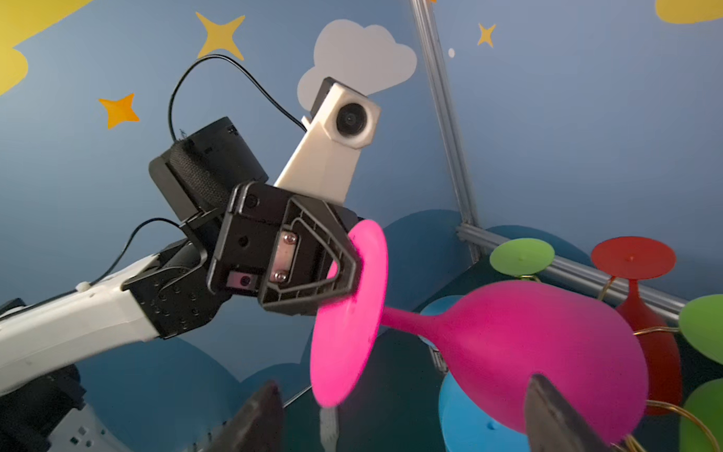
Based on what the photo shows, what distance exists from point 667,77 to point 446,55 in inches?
18.46

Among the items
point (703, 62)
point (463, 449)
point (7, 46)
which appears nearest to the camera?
point (463, 449)

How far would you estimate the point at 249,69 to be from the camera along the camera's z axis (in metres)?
0.69

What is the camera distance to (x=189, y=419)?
2.645 feet

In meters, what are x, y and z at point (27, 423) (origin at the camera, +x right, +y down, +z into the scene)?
(-0.314, 0.173, 0.391)

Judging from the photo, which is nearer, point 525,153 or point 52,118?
point 52,118

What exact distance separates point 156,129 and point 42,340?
0.41 m

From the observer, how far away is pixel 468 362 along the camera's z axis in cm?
17.7

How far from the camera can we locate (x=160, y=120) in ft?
2.16

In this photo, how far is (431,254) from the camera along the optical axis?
0.95 m

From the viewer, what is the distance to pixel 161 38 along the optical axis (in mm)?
627

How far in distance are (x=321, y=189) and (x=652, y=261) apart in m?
0.34

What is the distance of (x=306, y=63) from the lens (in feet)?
2.40

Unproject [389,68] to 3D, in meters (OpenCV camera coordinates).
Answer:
(0.070, -0.352, 0.808)

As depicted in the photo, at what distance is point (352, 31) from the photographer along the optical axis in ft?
2.48

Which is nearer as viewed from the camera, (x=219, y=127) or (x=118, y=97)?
(x=219, y=127)

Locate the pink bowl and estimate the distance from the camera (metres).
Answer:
[516, 346], 0.172 metres

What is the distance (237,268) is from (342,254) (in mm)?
79
